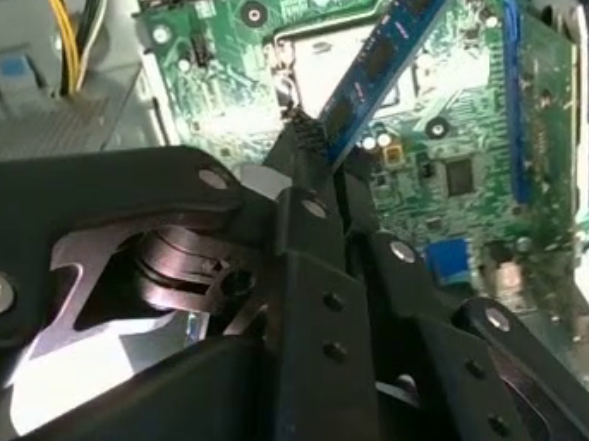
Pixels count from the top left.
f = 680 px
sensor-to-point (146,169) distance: 10.5 centimeters
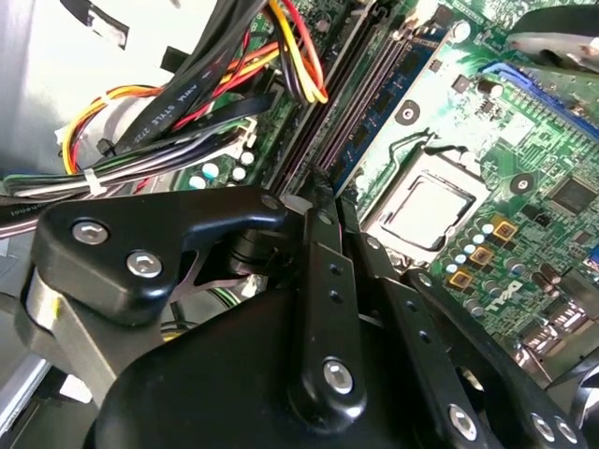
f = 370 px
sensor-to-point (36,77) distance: 17.8 centimeters
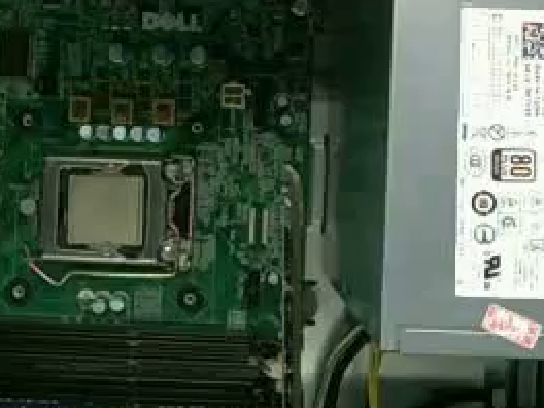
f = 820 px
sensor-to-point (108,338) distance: 35.6 centimeters
